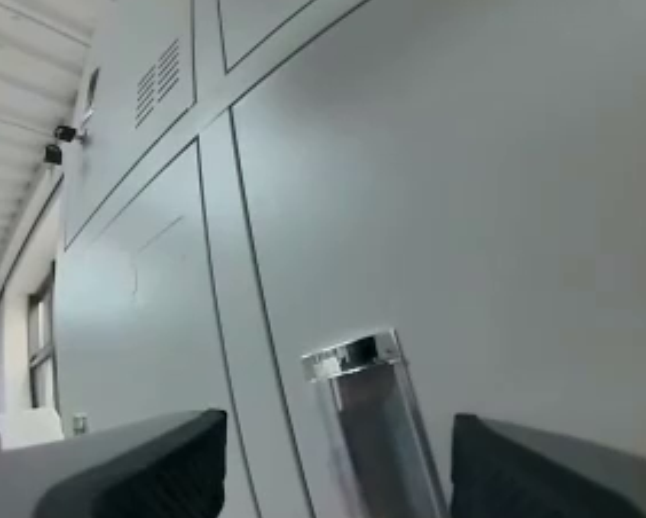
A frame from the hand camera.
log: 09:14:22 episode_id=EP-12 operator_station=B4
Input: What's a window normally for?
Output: It lets daylight into a room and lets people see out.
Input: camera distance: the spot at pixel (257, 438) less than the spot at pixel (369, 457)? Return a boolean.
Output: false
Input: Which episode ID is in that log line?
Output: EP-12
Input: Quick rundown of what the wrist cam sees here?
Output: The camera is looking up at a tall, pale grey panelled surface with dark seams and a shiny fitting in the lower middle. Two dark-tipped gripper fingers poke in at the bottom corners. A window and a white ceiling show on the left.
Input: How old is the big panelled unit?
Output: Can't tell from the photo.
